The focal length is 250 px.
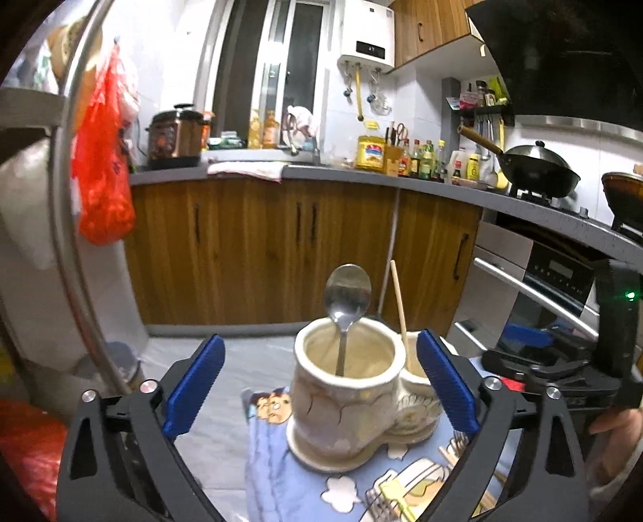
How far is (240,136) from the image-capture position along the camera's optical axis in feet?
4.457

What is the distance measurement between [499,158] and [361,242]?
68.0 centimetres

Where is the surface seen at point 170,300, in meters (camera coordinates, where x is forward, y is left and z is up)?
(0.956, 0.679, -0.158)

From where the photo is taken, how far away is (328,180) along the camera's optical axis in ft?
3.070

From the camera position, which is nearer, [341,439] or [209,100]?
[341,439]

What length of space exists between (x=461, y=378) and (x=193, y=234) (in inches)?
39.22

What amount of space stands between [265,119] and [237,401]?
5.061 feet

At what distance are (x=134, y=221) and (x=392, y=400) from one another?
879mm

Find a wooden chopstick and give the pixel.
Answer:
[399,301]

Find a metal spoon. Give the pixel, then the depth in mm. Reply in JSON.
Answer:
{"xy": [347, 305], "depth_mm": 192}

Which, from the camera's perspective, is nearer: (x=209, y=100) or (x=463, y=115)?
(x=463, y=115)

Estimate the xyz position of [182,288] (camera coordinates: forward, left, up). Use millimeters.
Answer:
(950, 605, -100)

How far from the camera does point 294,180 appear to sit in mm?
909

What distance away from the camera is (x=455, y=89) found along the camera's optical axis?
1088 millimetres

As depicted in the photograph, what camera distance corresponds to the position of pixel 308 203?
957mm

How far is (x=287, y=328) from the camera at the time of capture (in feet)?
3.804

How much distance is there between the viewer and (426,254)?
2.834ft

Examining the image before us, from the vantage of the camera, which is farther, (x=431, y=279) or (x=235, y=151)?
(x=235, y=151)

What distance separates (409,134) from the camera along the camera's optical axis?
49.31 inches
